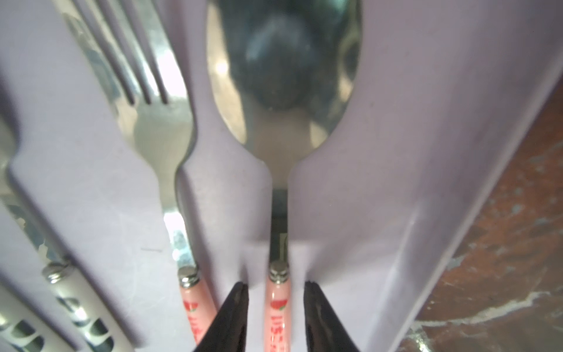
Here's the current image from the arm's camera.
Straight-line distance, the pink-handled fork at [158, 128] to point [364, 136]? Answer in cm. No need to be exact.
7 centimetres

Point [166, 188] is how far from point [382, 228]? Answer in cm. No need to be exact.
9 centimetres

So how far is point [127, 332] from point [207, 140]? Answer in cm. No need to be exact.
14 centimetres

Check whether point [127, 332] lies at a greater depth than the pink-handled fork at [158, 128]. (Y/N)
Y

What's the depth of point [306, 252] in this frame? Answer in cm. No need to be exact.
9 centimetres

